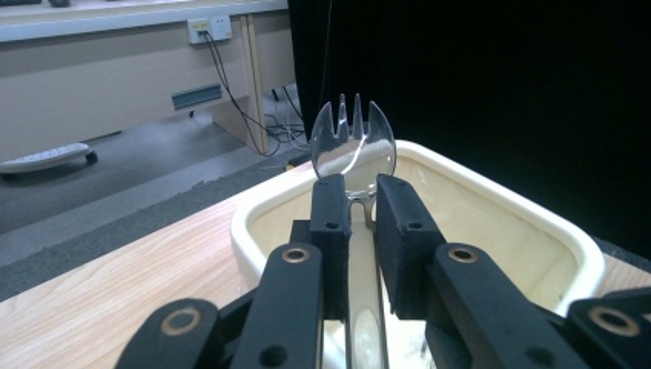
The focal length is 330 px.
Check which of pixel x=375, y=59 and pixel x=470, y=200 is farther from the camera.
Pixel x=375, y=59.
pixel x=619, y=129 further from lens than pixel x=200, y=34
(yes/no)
No.
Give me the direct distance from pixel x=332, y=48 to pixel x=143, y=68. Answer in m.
0.72 m.
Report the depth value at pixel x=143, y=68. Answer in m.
1.22 m.
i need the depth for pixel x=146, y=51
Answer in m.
1.21 m.
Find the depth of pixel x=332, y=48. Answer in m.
1.32 m.
